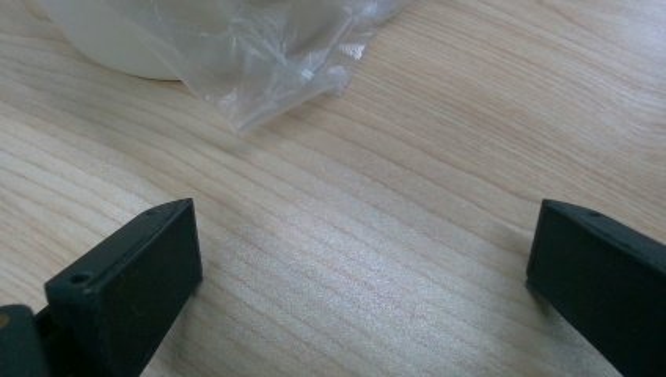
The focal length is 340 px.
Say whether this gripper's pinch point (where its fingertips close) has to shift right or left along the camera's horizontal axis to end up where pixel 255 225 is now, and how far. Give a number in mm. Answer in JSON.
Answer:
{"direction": "left", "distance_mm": 32}

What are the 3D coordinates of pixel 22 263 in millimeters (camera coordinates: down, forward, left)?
(21, 96, 88)

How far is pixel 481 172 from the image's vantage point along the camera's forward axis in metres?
0.112

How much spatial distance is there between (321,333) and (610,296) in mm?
64

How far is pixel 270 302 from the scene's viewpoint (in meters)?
0.093

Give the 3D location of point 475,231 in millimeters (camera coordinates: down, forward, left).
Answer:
(13, 103, -43)

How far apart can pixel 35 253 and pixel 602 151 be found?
181mm

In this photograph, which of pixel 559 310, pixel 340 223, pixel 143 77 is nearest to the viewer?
pixel 559 310

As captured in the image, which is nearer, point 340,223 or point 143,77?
point 340,223

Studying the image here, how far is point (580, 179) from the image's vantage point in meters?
0.111

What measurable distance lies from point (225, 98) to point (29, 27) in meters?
0.096

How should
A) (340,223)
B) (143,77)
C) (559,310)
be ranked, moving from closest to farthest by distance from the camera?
1. (559,310)
2. (340,223)
3. (143,77)

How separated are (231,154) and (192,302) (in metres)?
0.047

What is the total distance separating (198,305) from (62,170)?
0.066 metres

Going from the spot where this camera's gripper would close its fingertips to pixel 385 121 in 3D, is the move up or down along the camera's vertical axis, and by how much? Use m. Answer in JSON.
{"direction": "up", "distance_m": 0.030}

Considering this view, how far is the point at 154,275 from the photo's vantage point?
6.2 centimetres

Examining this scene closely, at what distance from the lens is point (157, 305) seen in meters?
0.064

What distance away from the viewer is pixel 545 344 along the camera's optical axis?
89mm

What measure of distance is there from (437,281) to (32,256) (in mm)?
116

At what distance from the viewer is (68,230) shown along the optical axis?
0.331 feet

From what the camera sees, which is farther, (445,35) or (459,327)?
(445,35)

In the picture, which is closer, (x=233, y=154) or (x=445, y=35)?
(x=233, y=154)

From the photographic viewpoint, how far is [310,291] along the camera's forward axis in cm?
9.4

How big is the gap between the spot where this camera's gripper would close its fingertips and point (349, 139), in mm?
24

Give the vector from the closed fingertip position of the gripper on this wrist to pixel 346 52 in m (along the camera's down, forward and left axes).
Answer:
(-0.058, 0.018, 0.003)

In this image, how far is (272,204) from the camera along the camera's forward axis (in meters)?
0.106

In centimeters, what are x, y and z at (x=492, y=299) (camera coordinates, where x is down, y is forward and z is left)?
(3.1, 9.4, -4.4)
